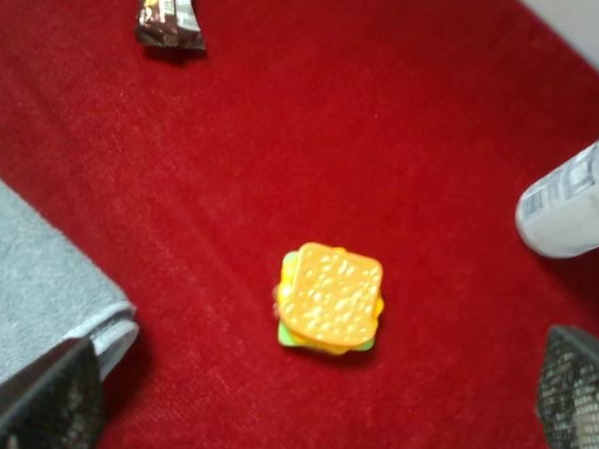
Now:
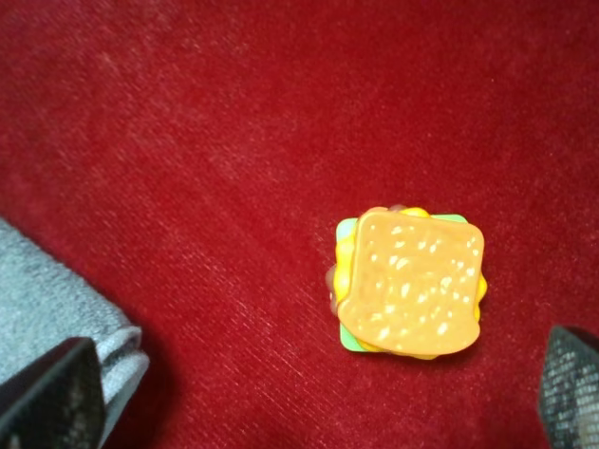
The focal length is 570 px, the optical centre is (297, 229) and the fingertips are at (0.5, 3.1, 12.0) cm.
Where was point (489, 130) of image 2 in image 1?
[392, 209]
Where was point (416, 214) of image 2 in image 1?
[339, 250]
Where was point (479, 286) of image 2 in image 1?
[378, 302]
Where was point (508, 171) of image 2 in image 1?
[403, 237]
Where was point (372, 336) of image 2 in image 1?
[302, 327]
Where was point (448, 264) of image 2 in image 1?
[357, 284]
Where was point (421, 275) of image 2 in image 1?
[339, 290]
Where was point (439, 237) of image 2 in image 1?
[353, 266]
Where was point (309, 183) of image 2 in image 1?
[268, 229]
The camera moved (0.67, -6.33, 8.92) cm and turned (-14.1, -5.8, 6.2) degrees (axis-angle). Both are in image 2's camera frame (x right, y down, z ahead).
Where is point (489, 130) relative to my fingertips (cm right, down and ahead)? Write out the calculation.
In image 1: (392, 209)
Lens distortion: small
Corrected for the turn = (392, 209) rotated by (14.1, 5.8, -6.2) degrees = (447, 48)
Shift in y = 48 - 130 = -82 px
Pixels from centre = 48 - 229 = -181 px
Depth = (focal length * move down - pixels from centre * move ahead) / shift = (570 * (-6.33) - (-181) * 8.92) / (-82) = (-3608.1 - (-1614.52)) / (-82) = -1993.58 / (-82) = 24.3 cm
Right of the camera = (x - centre x) * depth / focal length = (489 - 297) * 24.3 / 570 = 8.2 cm
Down from the camera = (y - centre y) * depth / focal length = (130 - 229) * 24.3 / 570 = -4.2 cm
Offset = (right, down, depth) - fingertips = (8.2, -4.2, 24.3) - (0.5, 3.1, 12.0) = (7.7, -7.3, 12.3) cm
Between the fingers? no
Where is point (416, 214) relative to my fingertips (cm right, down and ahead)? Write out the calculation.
In image 1: (339, 250)
Lens distortion: small
Corrected for the turn = (339, 250) rotated by (14.1, 5.8, -6.2) degrees = (394, 99)
Shift in y = 99 - 214 = -115 px
Pixels from centre = 99 - 229 = -130 px
Depth = (focal length * move down - pixels from centre * move ahead) / shift = (570 * (-6.33) - (-130) * 8.92) / (-115) = (-3608.1 - (-1159.6)) / (-115) = -2448.5 / (-115) = 21.3 cm
Right of the camera = (x - centre x) * depth / focal length = (416 - 297) * 21.3 / 570 = 4.4 cm
Down from the camera = (y - centre y) * depth / focal length = (214 - 229) * 21.3 / 570 = -0.6 cm
Offset = (right, down, depth) - fingertips = (4.4, -0.6, 21.3) - (0.5, 3.1, 12.0) = (3.9, -3.7, 9.3) cm
Between the fingers? no
